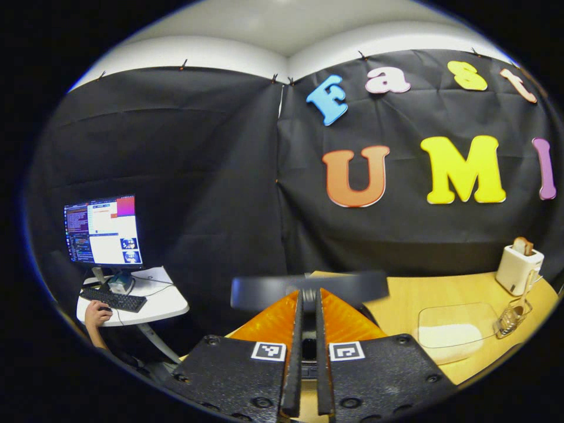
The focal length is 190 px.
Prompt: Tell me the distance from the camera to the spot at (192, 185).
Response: Approx. 810 millimeters.

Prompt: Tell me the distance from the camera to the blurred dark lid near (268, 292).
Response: Approx. 160 millimeters.

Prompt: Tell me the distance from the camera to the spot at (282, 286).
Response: Approx. 164 millimeters.

